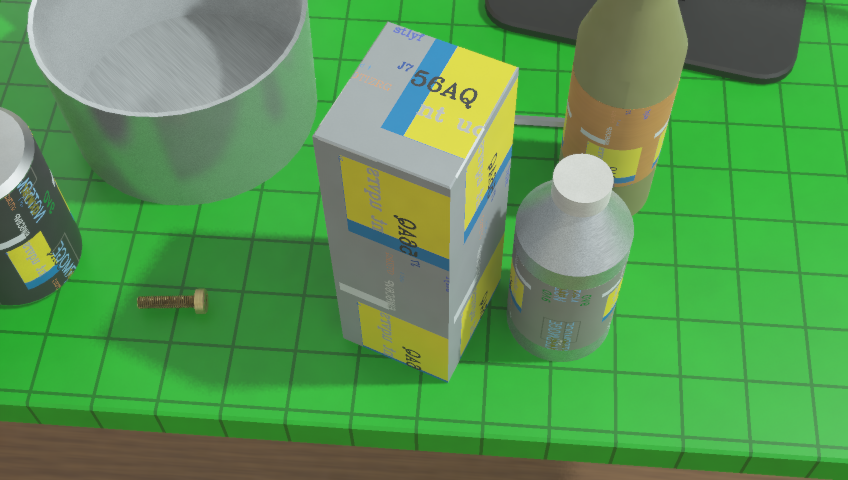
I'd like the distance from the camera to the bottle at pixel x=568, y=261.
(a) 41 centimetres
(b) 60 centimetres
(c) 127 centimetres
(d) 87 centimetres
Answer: (b)
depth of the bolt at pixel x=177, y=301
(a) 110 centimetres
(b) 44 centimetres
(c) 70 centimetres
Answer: (c)
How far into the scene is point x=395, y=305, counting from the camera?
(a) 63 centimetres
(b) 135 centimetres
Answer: (a)
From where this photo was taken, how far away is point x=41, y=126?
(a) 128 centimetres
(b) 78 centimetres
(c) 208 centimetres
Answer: (b)
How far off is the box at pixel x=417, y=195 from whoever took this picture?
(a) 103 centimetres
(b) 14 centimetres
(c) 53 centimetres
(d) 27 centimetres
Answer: (c)
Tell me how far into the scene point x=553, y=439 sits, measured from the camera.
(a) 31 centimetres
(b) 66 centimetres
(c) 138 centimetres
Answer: (b)
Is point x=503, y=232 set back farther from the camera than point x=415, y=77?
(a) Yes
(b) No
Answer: (a)
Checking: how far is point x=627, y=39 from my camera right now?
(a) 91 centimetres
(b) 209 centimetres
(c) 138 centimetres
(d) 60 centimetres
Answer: (d)
